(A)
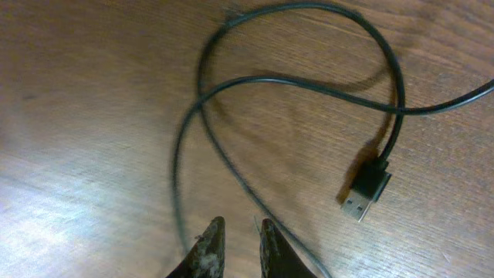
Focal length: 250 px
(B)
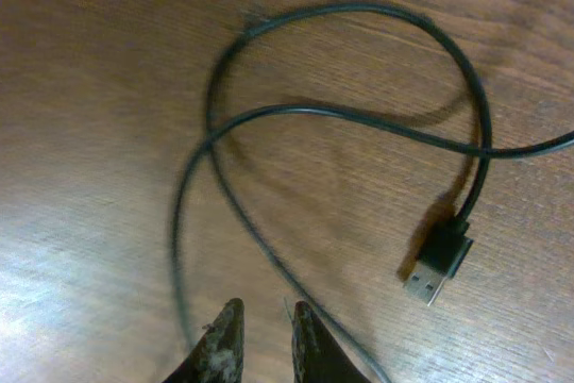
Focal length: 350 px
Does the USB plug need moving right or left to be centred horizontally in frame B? left
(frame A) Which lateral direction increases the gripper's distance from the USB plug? left
